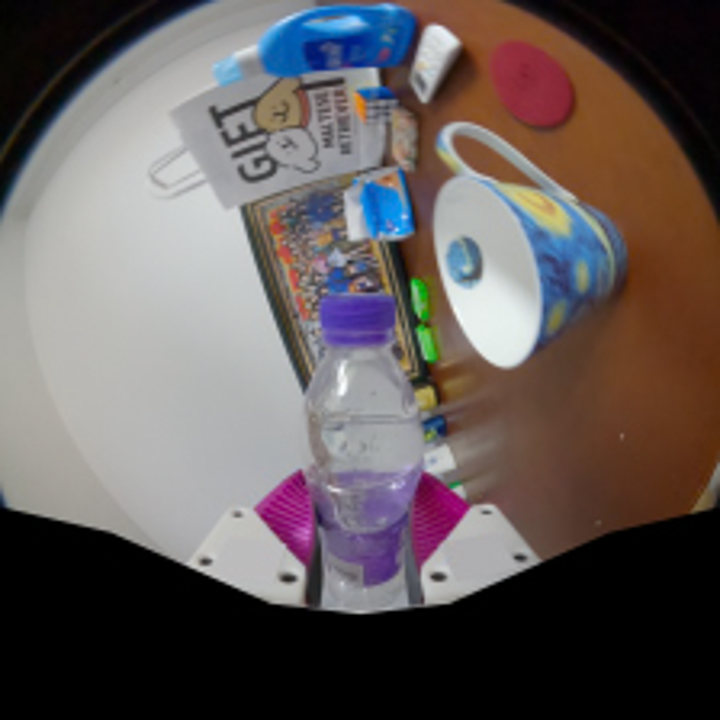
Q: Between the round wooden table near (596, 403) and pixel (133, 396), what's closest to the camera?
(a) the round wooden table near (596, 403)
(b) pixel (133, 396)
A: a
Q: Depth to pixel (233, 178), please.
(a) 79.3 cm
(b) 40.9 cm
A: b
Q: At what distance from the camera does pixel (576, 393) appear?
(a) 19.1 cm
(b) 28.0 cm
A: a
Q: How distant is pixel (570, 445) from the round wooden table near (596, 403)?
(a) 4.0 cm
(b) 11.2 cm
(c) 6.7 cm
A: c
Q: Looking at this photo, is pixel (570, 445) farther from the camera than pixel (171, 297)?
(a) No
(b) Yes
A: a
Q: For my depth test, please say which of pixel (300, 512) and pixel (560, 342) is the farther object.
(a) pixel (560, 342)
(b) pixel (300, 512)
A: a
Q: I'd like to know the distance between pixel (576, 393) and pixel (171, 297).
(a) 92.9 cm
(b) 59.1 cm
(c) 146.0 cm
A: a
